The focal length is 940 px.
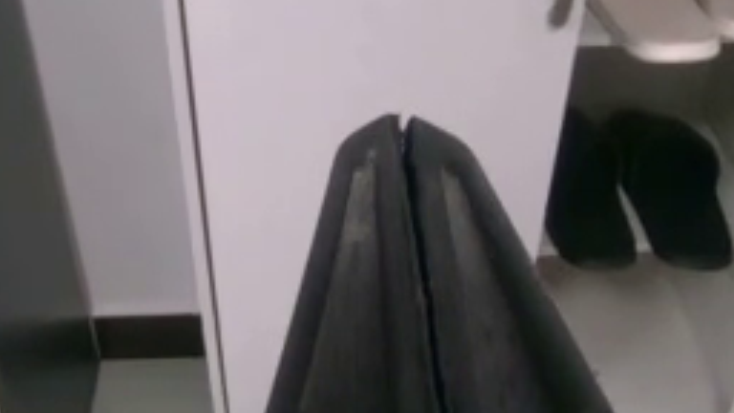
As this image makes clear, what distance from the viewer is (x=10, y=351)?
73.9 centimetres

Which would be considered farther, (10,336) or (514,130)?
(10,336)

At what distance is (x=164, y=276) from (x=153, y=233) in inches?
2.41

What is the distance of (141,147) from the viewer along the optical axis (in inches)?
35.28

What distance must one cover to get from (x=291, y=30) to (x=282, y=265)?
183 mm

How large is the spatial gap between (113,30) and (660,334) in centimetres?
59.4

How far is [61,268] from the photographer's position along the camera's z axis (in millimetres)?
905

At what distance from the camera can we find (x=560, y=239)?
29.04 inches

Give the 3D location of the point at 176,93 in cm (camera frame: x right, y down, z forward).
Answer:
(-11.3, -6.7, 55.2)

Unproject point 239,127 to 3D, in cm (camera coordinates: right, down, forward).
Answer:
(-7.9, -4.9, 57.8)

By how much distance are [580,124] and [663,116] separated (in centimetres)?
8.0

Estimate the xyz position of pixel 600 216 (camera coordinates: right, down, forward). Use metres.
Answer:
(0.185, 0.008, 0.757)

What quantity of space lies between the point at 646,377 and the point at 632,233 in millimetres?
208

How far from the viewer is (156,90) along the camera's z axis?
85.4cm

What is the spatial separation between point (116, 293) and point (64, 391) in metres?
0.137

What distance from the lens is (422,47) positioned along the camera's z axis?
21.64 inches

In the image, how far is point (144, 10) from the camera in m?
0.802

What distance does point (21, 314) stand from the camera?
0.777 m

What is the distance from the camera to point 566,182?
77.7cm
